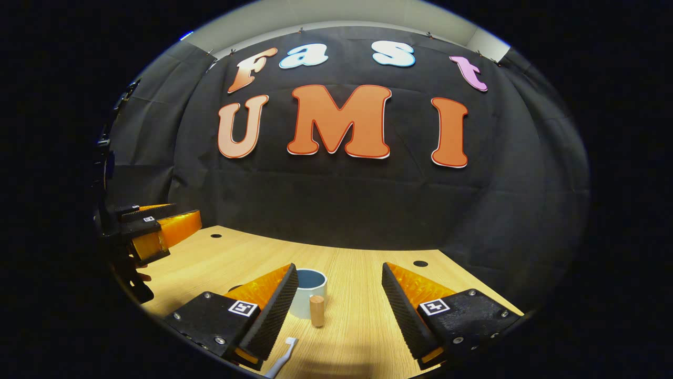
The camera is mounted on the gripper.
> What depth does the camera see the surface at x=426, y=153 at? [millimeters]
640
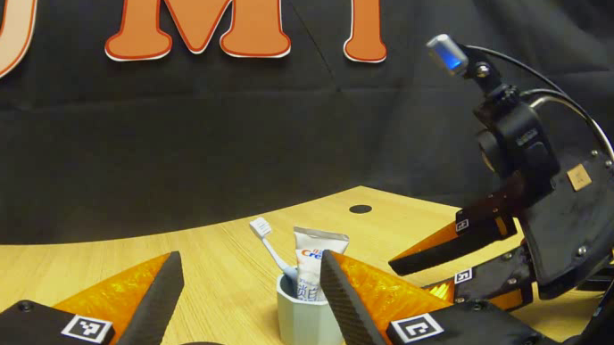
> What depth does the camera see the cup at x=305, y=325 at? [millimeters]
246
